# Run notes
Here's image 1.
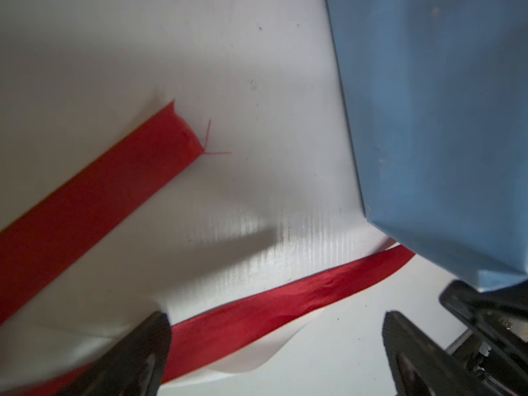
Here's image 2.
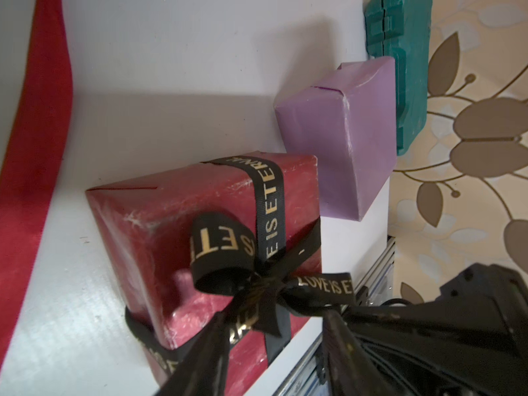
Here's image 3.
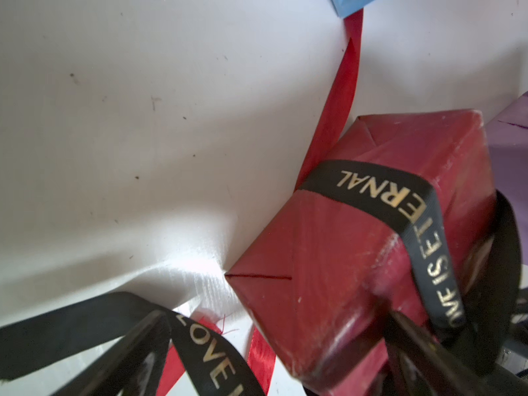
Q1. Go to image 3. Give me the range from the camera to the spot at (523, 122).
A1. Maybe 20.5 cm.

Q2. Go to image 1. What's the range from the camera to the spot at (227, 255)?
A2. I'd estimate 10.6 cm.

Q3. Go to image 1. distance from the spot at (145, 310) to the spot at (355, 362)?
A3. Roughly 17.3 cm.

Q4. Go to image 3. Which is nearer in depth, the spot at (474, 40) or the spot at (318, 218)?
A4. It's the spot at (318, 218).

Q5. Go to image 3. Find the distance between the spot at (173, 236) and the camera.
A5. Roughly 12.3 cm from the viewpoint.

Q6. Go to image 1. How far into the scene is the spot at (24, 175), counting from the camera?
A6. Around 7.0 cm.

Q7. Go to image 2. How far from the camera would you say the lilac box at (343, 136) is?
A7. I'd estimate 19.6 cm.

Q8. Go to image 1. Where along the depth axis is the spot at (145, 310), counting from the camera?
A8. 9.5 cm, roughly.

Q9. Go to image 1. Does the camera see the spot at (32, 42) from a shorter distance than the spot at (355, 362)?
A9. yes

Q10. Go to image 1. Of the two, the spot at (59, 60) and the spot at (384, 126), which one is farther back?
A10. The spot at (384, 126) is further.

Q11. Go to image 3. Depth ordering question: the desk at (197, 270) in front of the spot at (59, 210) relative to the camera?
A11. no

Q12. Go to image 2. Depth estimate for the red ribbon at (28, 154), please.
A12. It's roughly 12.0 cm from the lens.

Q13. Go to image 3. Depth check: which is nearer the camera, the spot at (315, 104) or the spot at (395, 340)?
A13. Closer: the spot at (395, 340)

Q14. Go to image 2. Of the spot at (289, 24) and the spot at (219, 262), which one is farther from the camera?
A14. It would be the spot at (289, 24).

